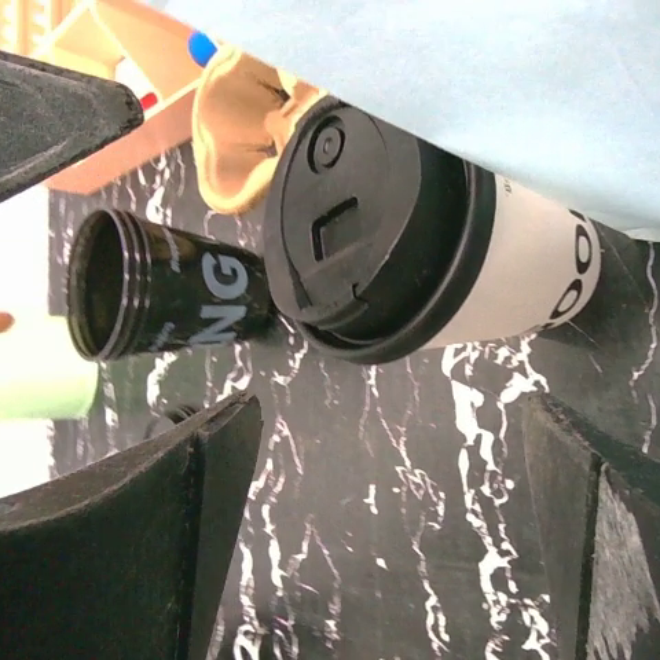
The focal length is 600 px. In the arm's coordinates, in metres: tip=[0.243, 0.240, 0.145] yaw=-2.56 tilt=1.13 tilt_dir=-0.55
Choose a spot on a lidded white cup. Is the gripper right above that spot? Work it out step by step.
Lidded white cup: pixel (387, 235)
Where the gripper would land: (611, 395)
Error right in the picture ≈ -0.005 m
Error up in the picture ≈ 0.045 m
Picture right, in the arm's axes = (cos(yaw), sin(yaw)) = (cos(-2.56), sin(-2.56)) = (-0.836, -0.549)
Picture up, in the arm's axes = (-sin(yaw), cos(yaw)) = (0.549, -0.836)
Move = error right × picture right + error up × picture up = -0.005 × (-0.836, -0.549) + 0.045 × (0.549, -0.836) = (0.029, -0.035) m
Goal = tip + move = (0.243, 0.240) + (0.029, -0.035) = (0.272, 0.205) m
Length of the move = √(0.029² + (-0.035)²) = 0.045 m
Lined up (within 0.02 m)? 0.045 ≥ 0.02, so no
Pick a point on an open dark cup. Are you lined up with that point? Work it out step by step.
Open dark cup: pixel (157, 290)
Where the gripper would land: (611, 395)
Error right in the picture ≈ -0.214 m
Error up in the picture ≈ 0.058 m
Picture right, in the arm's axes = (cos(yaw), sin(yaw)) = (cos(-2.56), sin(-2.56)) = (-0.836, -0.549)
Picture up, in the arm's axes = (-sin(yaw), cos(yaw)) = (0.549, -0.836)
Move = error right × picture right + error up × picture up = -0.214 × (-0.836, -0.549) + 0.058 × (0.549, -0.836) = (0.211, 0.069) m
Goal = tip + move = (0.243, 0.240) + (0.211, 0.069) = (0.454, 0.309) m
Length of the move = √(0.211² + 0.069²) = 0.222 m
Lined up (within 0.02 m)? 0.222 ≥ 0.02, so no
